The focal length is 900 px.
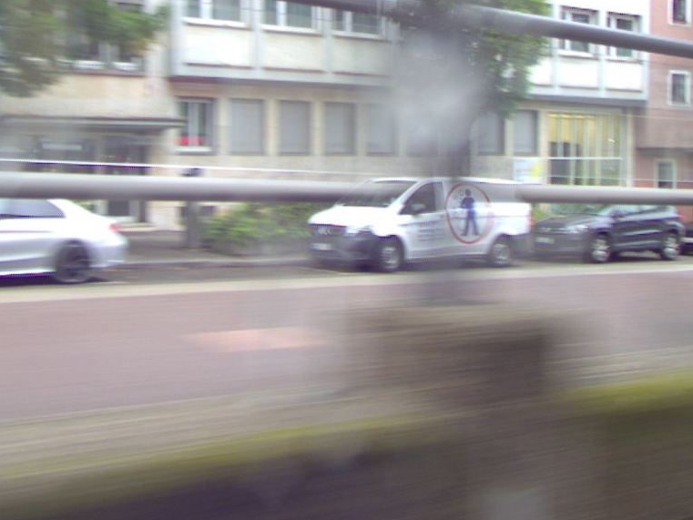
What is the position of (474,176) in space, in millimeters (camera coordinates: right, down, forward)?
(318, -205, 2295)

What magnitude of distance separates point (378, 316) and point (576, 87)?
28.7m

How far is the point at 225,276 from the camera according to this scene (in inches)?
164

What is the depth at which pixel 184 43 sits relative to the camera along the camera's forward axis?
2172 centimetres

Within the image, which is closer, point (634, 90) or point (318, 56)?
point (318, 56)

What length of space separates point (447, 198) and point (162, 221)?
20789 mm

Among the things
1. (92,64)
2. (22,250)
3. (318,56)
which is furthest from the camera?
(318,56)

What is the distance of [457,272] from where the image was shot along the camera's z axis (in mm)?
2239

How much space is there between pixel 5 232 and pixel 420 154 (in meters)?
12.1

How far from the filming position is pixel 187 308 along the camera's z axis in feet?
10.8

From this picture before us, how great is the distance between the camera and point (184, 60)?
71.2ft

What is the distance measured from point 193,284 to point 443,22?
6.83 ft

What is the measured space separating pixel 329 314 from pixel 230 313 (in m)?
0.37

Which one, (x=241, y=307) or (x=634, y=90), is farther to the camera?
(x=634, y=90)

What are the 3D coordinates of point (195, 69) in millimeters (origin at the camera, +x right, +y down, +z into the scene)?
(-3800, -4573, 21900)

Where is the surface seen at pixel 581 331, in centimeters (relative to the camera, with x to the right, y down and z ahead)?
(80, 23, 324)

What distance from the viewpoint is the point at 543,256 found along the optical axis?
95.4 inches

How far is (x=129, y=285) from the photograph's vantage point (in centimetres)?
377

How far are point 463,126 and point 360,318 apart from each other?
119 cm

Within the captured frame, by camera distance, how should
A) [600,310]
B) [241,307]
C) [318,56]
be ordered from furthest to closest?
[318,56]
[600,310]
[241,307]

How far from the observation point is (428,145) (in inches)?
84.2

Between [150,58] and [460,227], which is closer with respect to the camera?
[460,227]

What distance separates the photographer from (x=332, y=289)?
3919 mm
